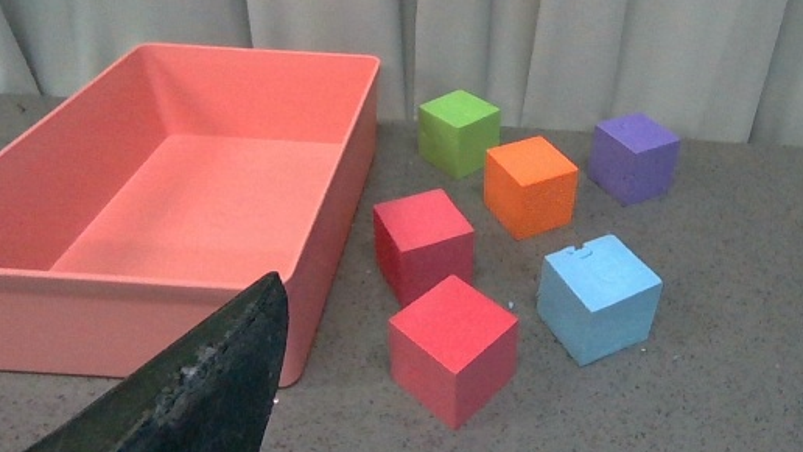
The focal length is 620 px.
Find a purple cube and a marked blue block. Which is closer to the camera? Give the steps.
Purple cube: pixel (635, 151), depth ≈ 57.3 cm
Marked blue block: pixel (598, 292), depth ≈ 41.9 cm
Depths: 41.9 < 57.3
Closer to the camera: marked blue block
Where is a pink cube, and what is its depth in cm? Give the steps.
Pixel: (452, 342)
Edges: (408, 391), (495, 304)
Size in the image = √((495 − 408)² + (391 − 304)²) = 123 px
Real size ≈ 8.1 cm
Depth = focal length × real size ÷ size in the image = 620 × 8.1 ÷ 123 = 40.8 cm
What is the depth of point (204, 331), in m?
0.082
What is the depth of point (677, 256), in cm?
54.8
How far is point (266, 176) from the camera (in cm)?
61.1
